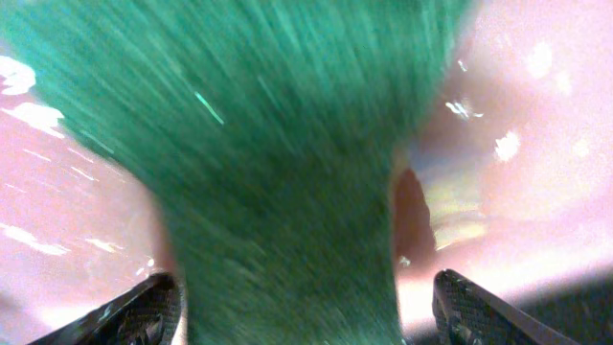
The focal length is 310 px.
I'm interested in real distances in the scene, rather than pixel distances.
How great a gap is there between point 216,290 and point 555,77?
0.108m

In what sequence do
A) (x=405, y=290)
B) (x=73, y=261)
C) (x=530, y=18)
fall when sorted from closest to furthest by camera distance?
1. (x=530, y=18)
2. (x=73, y=261)
3. (x=405, y=290)

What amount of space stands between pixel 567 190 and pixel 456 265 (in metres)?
0.041

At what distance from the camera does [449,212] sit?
0.296 feet

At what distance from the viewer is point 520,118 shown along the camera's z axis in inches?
2.95

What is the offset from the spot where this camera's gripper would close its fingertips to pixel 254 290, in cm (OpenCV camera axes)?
(-1.6, 0.3, 0.3)

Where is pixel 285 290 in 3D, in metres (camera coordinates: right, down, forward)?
(-0.007, 0.037, 0.099)

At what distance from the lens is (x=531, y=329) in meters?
0.060

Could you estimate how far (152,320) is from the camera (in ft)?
0.258

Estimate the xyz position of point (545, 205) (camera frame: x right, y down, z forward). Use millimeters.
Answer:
(73, 10, 95)

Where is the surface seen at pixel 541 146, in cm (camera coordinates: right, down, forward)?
(6.2, -0.7, 8.1)

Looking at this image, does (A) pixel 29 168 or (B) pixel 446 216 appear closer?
(A) pixel 29 168

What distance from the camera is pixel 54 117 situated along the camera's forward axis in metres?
0.065

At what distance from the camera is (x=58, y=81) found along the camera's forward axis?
0.202 ft

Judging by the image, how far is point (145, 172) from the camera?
7.4 centimetres

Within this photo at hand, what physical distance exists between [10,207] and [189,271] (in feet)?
0.151

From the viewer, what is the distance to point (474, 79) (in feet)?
0.227

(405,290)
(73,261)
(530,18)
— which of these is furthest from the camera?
(405,290)

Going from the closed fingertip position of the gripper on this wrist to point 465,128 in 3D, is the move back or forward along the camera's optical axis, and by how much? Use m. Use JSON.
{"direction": "back", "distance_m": 0.020}

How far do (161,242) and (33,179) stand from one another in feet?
0.106

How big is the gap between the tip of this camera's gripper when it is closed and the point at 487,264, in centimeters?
6.4

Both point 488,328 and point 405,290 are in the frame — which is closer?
point 488,328

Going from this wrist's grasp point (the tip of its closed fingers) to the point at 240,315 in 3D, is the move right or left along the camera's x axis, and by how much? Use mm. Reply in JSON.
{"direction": "left", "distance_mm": 21}

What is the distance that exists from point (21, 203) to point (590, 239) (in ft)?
0.555

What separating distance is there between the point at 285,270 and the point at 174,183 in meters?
0.042

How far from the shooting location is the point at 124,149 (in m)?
0.071

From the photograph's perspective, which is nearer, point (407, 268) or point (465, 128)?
point (465, 128)
